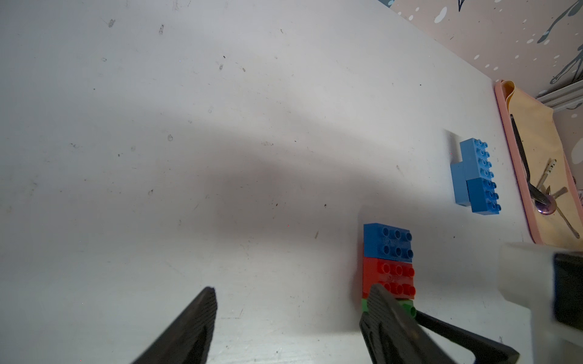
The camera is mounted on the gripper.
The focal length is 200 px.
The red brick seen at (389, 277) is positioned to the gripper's right.
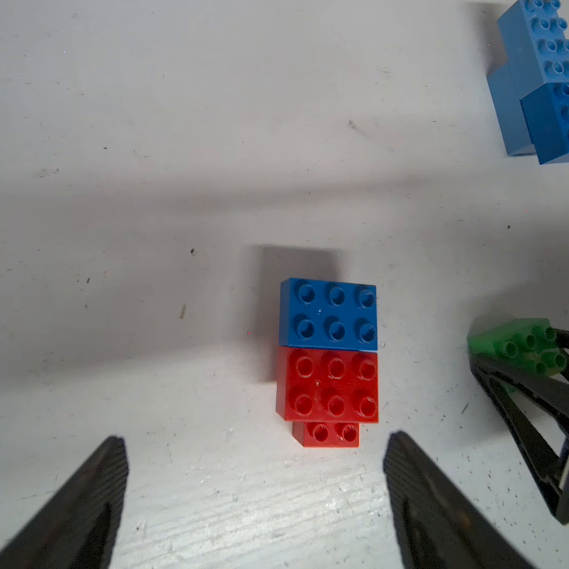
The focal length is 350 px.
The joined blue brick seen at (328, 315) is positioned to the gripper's right.
